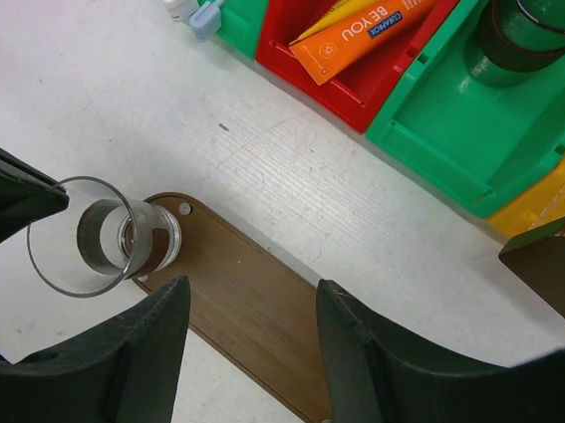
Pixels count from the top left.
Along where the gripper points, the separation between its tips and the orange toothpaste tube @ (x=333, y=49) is 247 millimeters.
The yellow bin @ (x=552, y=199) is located 251 millimeters from the end effector's fingertips.
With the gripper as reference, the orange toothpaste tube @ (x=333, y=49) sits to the right.
